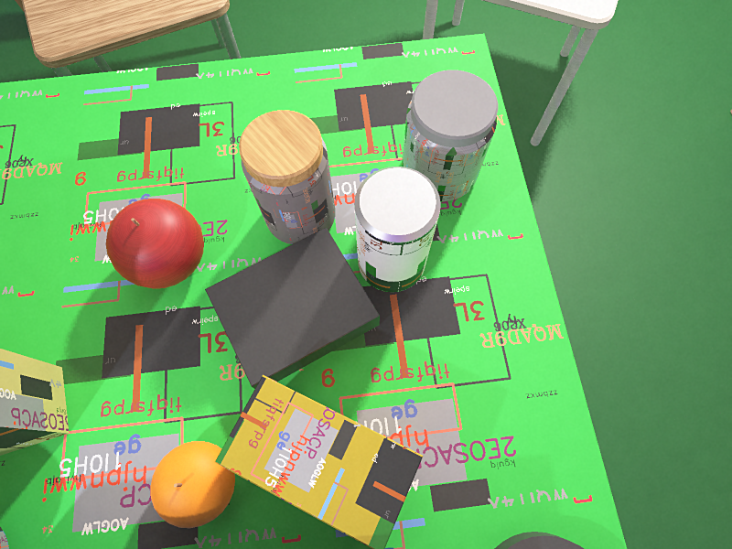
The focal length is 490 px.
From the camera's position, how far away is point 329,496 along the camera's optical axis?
1.098 ft

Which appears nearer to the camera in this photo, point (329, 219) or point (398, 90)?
point (329, 219)

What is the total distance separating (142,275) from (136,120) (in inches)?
8.84

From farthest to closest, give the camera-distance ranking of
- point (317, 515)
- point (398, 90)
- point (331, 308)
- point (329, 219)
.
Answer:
point (398, 90), point (329, 219), point (331, 308), point (317, 515)

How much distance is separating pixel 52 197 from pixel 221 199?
0.179 meters

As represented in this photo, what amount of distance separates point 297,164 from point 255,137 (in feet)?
0.141

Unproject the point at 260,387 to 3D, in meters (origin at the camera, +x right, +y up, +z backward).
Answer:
(-0.078, -0.083, -0.362)

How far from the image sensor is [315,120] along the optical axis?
1.795 feet

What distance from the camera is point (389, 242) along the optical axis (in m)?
0.365

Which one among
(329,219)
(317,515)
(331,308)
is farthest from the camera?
(329,219)

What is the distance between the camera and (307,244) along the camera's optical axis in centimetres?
45.6

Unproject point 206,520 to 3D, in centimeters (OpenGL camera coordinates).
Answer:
(-12.0, -18.5, -36.9)

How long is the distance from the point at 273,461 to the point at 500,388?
21.1 cm

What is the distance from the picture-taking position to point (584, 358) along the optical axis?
1.271 m

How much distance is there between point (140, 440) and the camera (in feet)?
1.401

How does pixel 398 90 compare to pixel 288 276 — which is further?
pixel 398 90

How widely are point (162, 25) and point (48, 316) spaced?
0.873 meters

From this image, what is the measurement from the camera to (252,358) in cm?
41.9

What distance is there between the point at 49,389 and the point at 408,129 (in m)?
0.386

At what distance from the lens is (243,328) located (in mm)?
428

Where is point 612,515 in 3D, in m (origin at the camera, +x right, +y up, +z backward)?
(0.203, -0.198, -0.402)

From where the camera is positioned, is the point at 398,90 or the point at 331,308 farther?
the point at 398,90

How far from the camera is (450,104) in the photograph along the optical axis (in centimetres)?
42.1
